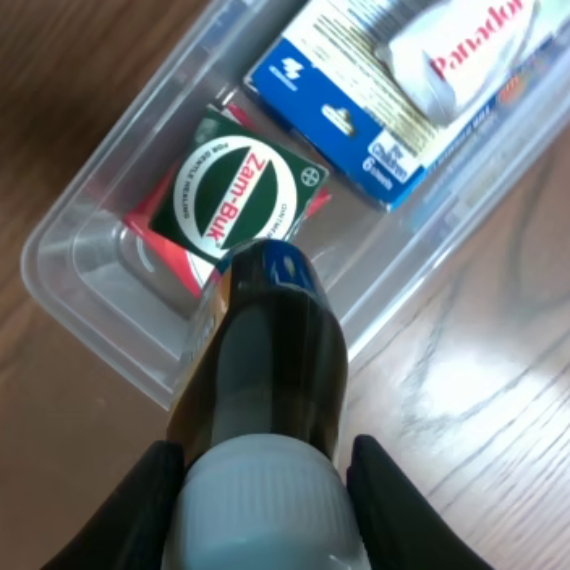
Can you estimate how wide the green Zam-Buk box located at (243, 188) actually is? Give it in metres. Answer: About 0.059 metres.
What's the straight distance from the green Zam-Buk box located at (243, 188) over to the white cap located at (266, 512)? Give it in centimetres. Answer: The distance is about 18.4 centimetres.
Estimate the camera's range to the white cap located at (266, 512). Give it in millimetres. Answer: 68 millimetres, roughly.
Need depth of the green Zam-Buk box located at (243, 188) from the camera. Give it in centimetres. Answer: It's 23.8 centimetres away.
